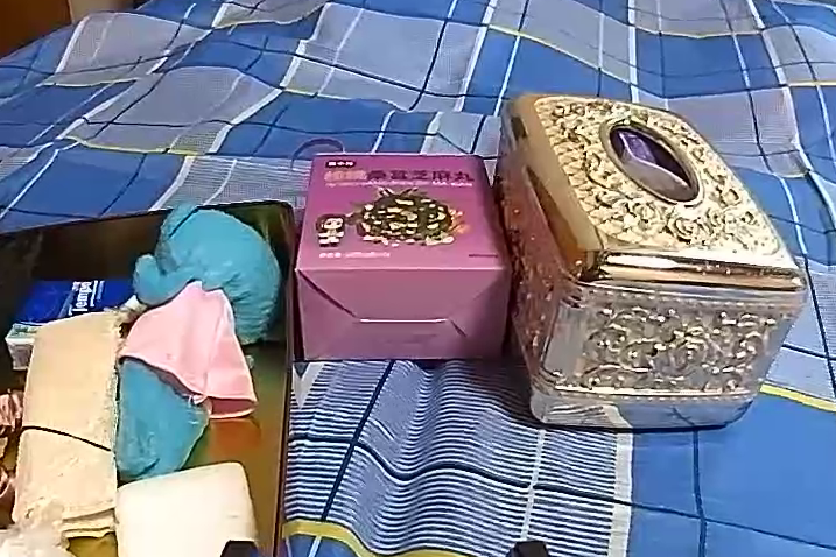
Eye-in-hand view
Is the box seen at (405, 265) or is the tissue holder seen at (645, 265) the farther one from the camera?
The box is more distant.
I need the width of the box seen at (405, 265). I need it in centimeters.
Maybe 10.2 centimeters.
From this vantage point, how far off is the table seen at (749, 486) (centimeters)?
Approximately 31.1 centimeters.
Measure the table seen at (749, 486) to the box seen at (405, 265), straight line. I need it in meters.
Close to 0.198 meters.
